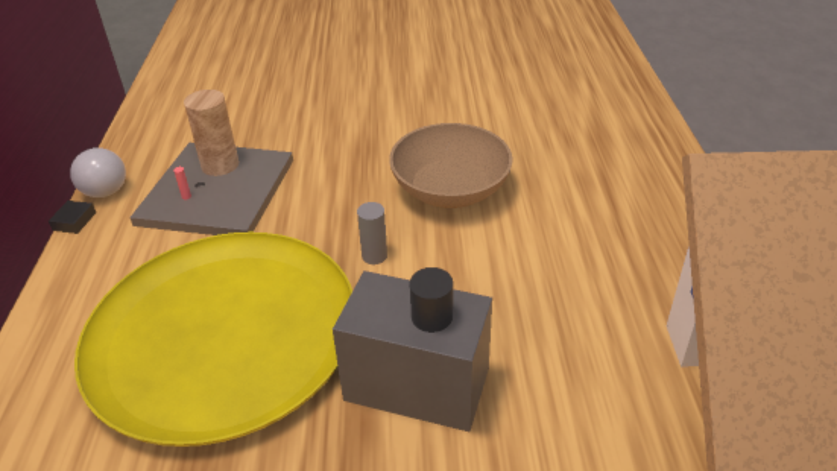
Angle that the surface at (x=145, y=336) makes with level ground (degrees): 0 deg
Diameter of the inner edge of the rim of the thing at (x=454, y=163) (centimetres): 10.1 centimeters
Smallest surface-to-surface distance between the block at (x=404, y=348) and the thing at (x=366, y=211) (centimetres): 7.6 centimeters
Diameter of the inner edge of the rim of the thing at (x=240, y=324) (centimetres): 18.2 centimeters
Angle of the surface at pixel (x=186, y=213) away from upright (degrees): 90 deg
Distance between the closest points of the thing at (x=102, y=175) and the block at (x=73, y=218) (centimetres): 0.8 centimeters
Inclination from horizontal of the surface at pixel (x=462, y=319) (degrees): 0 deg
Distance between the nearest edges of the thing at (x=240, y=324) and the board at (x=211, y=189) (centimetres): 1.0 centimeters
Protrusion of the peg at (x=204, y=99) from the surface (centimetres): 6.9 centimeters
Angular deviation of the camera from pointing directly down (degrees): 48 deg
